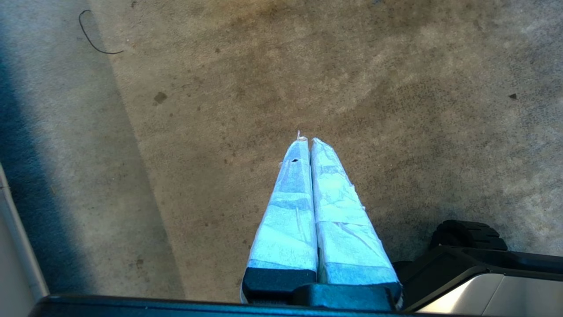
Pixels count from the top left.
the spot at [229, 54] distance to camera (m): 0.530
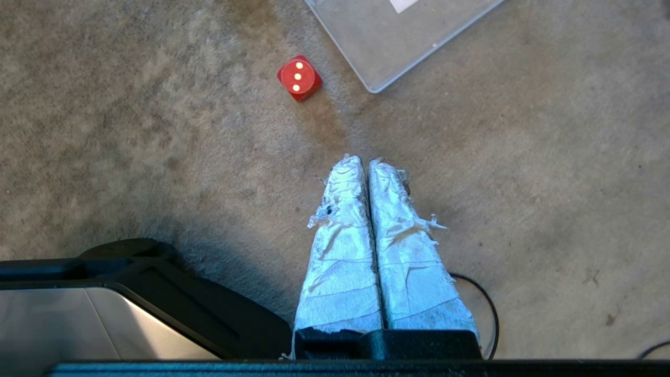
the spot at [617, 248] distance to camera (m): 0.542
